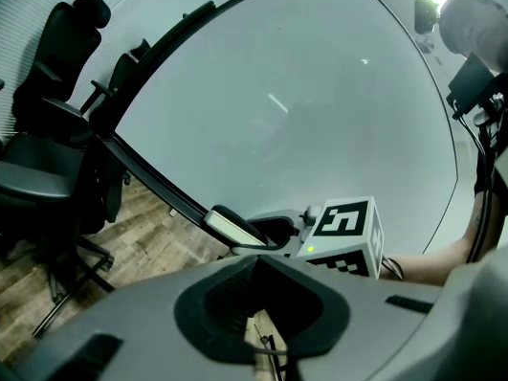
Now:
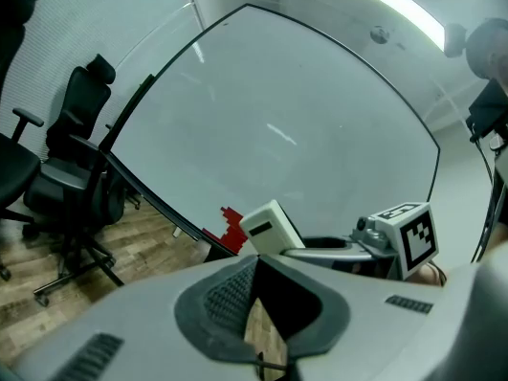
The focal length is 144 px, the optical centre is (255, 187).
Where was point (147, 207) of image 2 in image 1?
[138, 181]
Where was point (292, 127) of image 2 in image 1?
[386, 145]
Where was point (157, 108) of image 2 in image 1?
[208, 63]
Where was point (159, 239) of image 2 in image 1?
[155, 221]
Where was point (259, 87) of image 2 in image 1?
[364, 82]
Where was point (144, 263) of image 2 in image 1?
[145, 254]
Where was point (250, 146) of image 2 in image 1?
[349, 162]
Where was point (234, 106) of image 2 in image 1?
[339, 99]
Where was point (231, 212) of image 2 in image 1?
hidden
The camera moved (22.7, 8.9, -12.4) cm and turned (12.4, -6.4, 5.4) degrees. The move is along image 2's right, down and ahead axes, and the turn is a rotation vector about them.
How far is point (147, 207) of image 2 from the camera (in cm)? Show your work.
Match in image 1: (138, 181)
Lens distortion: too large to triangulate
Depth ≈ 143.3 cm
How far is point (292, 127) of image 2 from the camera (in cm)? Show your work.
Match in image 1: (386, 145)
Lens distortion: too large to triangulate
Depth ≈ 36.9 cm
